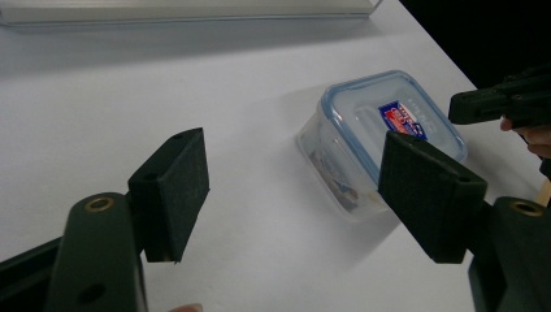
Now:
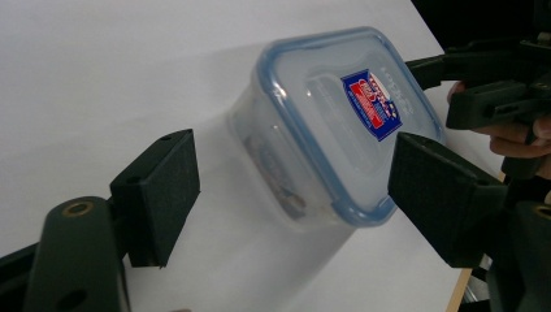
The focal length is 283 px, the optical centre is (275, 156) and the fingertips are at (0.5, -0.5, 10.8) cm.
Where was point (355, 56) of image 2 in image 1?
[388, 92]
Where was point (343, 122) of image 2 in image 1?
[382, 137]
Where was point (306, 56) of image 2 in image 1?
[353, 94]
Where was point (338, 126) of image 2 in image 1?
[378, 139]
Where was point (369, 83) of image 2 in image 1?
[399, 111]
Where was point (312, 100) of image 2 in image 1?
[359, 123]
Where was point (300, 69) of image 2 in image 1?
[350, 103]
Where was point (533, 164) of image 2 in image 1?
out of view
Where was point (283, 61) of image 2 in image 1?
[338, 98]
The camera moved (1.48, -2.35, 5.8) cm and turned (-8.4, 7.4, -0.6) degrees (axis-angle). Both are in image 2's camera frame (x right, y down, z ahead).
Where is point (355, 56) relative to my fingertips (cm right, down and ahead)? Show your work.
Same point in image 1: (388, 92)
Lens distortion: small
Corrected for the turn = (388, 92) rotated by (8.4, -7.4, 0.6) degrees = (352, 51)
Parallax in y = 51 − 56 = -5 px, too small to triangulate
Estimated depth ≈ 15.5 cm
Right of the camera = (x − centre x) × depth ÷ focal length = (355 − 275) × 15.5 ÷ 283 = 4.4 cm
Down from the camera = (y − centre y) × depth ÷ focal length = (56 − 156) × 15.5 ÷ 283 = -5.5 cm
Offset = (right, down, depth) − fingertips = (4.4, -5.5, 15.5) − (0.5, -0.5, 10.8) = (3.9, -5.0, 4.7) cm
Between the fingers? no
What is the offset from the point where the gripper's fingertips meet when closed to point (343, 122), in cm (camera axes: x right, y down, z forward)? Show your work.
Same point in image 1: (382, 137)
Lens distortion: small
Corrected for the turn = (382, 137) rotated by (8.4, -7.4, 0.6) degrees = (344, 97)
Parallax in y = 97 − 122 = -25 px
Pixels from centre = 97 − 156 = -59 px
Depth = (focal length × move down − pixels from centre × move ahead) ÷ parallax = (283 × (-2.35) − (-59) × 5.8) ÷ (-25) = (-665.05 − (-342.2)) ÷ (-25) = -322.85 ÷ (-25) = 12.9 cm
Right of the camera = (x − centre x) × depth ÷ focal length = (343 − 275) × 12.9 ÷ 283 = 3.1 cm
Down from the camera = (y − centre y) × depth ÷ focal length = (122 − 156) × 12.9 ÷ 283 = -1.5 cm
Offset = (right, down, depth) − fingertips = (3.1, -1.5, 12.9) − (0.5, -0.5, 10.8) = (2.6, -1.0, 2.1) cm
Between the fingers? no
